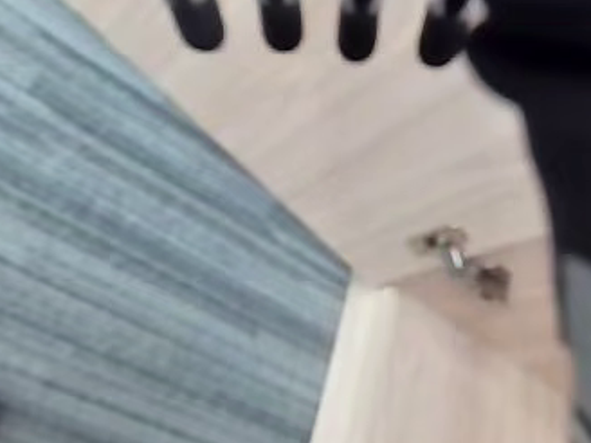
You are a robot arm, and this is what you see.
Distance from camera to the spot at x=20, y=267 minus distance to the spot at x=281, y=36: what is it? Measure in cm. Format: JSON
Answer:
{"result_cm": 27.0}
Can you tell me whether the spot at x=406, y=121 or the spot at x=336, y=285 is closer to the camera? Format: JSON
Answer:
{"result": "spot at x=406, y=121"}
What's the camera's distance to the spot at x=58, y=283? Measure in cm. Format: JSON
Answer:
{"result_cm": 45.0}
